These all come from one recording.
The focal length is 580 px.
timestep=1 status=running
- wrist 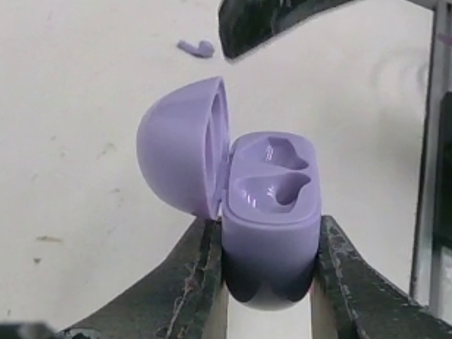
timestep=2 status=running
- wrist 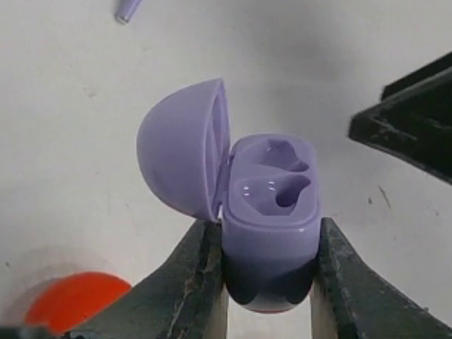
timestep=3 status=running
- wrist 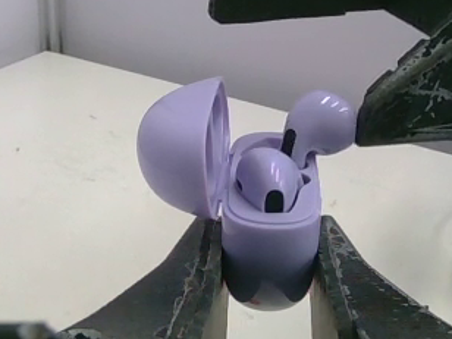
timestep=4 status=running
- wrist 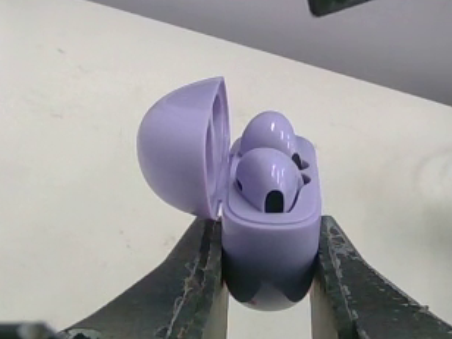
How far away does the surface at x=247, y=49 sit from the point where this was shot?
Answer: approximately 78.5 cm
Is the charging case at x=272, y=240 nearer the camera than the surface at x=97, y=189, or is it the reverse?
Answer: the charging case at x=272, y=240
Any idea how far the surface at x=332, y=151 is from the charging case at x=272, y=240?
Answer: approximately 49.9 cm
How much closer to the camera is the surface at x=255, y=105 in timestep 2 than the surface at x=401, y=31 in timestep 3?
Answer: 42.2 cm
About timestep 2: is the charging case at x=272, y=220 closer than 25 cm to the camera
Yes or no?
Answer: yes
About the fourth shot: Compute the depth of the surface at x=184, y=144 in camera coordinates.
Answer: approximately 11.1 cm
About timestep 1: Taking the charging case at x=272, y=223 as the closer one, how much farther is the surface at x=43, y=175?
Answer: approximately 28.4 cm
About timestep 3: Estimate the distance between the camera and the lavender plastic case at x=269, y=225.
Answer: approximately 10.9 cm
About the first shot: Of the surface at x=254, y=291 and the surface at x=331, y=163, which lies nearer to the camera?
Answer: the surface at x=254, y=291
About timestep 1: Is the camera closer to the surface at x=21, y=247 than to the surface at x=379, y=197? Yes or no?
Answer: yes
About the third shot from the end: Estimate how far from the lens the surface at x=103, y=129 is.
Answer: approximately 25.8 cm
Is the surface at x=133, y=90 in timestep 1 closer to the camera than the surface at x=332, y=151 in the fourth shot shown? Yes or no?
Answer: yes
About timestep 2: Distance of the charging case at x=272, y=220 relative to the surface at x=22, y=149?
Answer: approximately 15.3 cm
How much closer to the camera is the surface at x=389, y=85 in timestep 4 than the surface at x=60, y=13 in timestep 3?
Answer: 16.6 cm
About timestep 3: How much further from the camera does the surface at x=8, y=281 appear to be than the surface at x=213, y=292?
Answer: approximately 38.4 cm
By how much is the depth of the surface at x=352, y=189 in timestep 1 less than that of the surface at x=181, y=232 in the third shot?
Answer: 10.2 cm
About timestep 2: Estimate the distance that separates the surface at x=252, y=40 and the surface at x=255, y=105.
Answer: approximately 4.2 cm
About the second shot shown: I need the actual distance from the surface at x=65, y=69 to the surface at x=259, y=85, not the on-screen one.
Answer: approximately 11.3 cm
